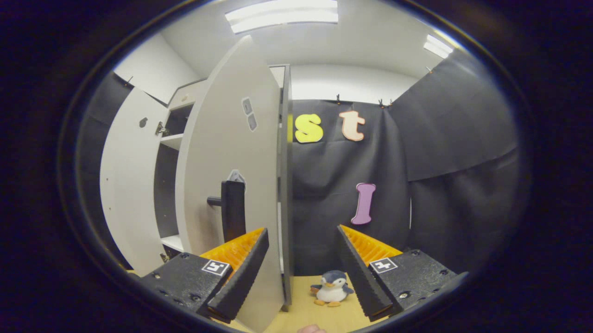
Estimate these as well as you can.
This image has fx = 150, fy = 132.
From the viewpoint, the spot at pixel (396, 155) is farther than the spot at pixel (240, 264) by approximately 0.75 m.
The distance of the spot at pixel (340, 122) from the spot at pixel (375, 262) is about 0.98 m.
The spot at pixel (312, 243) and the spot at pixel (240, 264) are 0.82 m apart.
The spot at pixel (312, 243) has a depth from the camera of 0.77 m.
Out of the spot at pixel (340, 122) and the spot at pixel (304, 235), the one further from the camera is the spot at pixel (340, 122).
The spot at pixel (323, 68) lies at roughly 1.11 m from the camera.
